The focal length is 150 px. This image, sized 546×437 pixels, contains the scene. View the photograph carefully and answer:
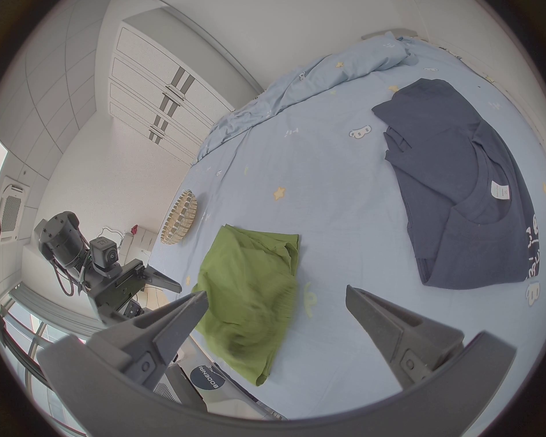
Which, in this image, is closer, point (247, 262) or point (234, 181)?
point (247, 262)

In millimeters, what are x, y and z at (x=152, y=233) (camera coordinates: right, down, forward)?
(-2605, 325, 2680)

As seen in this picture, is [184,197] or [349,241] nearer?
[349,241]

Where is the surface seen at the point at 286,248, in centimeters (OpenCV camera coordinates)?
(2.3, 5.1, 25.4)

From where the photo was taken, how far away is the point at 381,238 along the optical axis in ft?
0.606

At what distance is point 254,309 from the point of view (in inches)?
7.69

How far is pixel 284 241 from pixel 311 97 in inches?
23.36

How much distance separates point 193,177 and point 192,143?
113.3 cm

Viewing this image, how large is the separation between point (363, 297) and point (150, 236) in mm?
3734

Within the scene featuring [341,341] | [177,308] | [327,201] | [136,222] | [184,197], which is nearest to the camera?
[177,308]

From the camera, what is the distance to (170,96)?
106.6cm

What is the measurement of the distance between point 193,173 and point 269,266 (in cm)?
115.3

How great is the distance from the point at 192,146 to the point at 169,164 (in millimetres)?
930

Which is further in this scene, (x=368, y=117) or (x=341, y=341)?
(x=368, y=117)

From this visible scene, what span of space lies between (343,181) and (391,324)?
0.260 meters

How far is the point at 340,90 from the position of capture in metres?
0.399

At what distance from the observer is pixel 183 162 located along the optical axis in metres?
2.210

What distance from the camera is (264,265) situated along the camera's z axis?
23.0 cm

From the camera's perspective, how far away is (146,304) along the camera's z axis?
7.074 ft

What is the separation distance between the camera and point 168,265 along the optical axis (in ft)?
2.067

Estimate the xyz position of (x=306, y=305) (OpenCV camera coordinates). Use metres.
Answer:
(0.053, 0.134, 0.208)

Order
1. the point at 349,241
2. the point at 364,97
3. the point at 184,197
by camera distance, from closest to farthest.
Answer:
1. the point at 349,241
2. the point at 364,97
3. the point at 184,197

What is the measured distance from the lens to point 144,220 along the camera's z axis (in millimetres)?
2599
